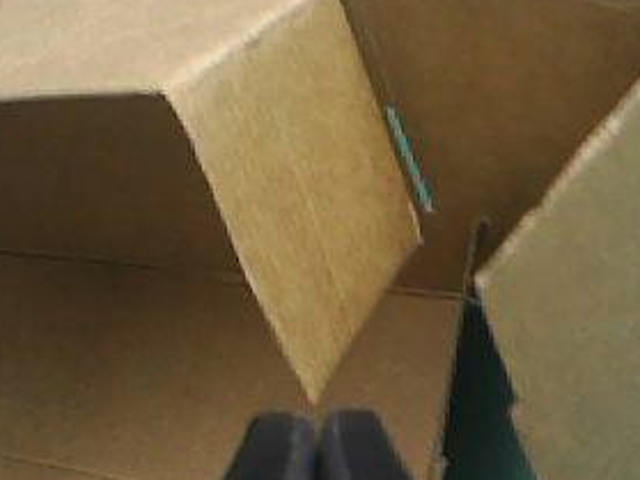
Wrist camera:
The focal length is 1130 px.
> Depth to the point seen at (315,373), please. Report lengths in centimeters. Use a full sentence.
The distance from the camera to the point seen at (315,373) is 30.3 centimeters.
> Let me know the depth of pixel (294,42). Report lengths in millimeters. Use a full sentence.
From the lens, pixel (294,42) is about 319 millimeters away.
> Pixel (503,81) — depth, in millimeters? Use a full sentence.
The estimated depth of pixel (503,81) from the camera is 361 millimeters.
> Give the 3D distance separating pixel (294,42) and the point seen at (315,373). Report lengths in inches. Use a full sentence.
The distance separating pixel (294,42) and the point seen at (315,373) is roughly 3.7 inches.
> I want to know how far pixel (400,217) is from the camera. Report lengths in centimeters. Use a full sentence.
In camera coordinates, pixel (400,217) has a depth of 36.6 centimeters.
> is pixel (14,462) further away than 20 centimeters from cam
Yes
